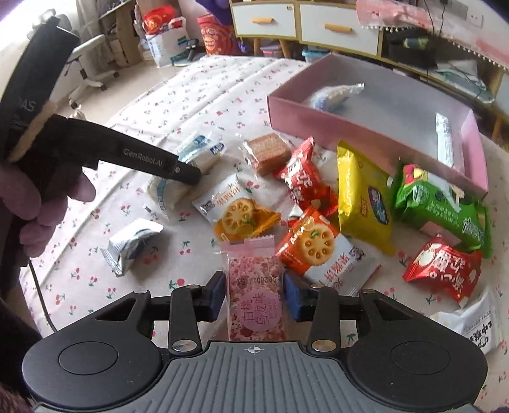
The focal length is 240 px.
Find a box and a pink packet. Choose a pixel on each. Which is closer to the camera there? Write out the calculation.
Box: pixel (389, 121), depth: about 26.8 cm
Pink packet: pixel (253, 270), depth: about 12.3 cm
Comparison: 12.3 < 26.8
Answer: pink packet
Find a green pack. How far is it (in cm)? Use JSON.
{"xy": [430, 204], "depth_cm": 15.0}
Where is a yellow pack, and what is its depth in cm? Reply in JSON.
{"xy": [365, 208], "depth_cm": 15.9}
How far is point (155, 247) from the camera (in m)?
0.20
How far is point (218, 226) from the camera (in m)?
0.19
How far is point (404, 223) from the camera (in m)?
0.18
